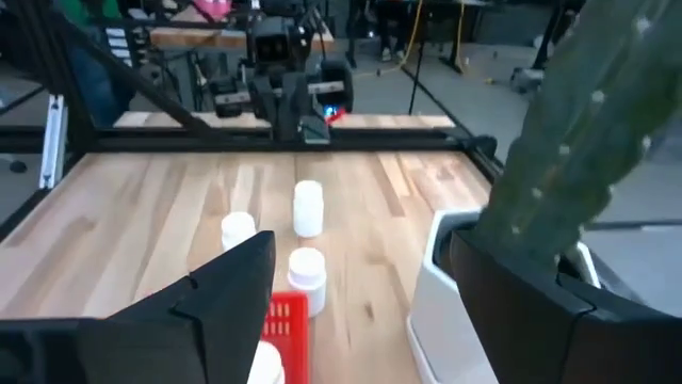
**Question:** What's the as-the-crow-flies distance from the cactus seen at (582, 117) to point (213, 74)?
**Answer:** Estimated: 41cm.

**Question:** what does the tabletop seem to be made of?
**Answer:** light wood planks

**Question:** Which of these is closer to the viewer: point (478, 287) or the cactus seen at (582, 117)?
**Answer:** Going with point (478, 287).

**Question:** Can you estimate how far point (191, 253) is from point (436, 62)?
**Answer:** It comes to 429cm.

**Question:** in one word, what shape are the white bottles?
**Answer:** cylindrical

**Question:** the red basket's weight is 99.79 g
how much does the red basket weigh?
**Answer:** the red basket weighs 99.79 g.

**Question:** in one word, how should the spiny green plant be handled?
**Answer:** carefully

